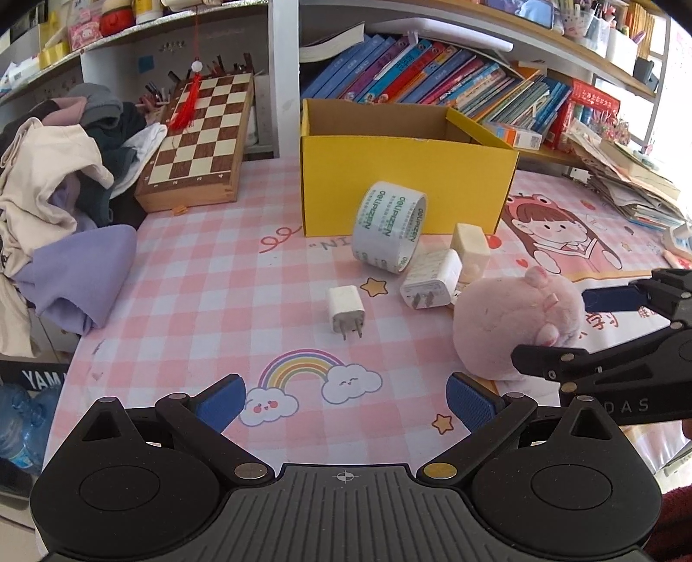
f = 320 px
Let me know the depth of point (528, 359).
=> Around 15.7 cm.
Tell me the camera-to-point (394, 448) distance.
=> It's roughly 19.6 cm from the lens.
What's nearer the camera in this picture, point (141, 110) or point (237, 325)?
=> Point (237, 325) is nearer the lens.
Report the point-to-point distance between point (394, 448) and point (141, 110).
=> About 78.6 cm apart.
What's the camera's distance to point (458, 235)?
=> Point (458, 235) sits about 30.7 cm away.
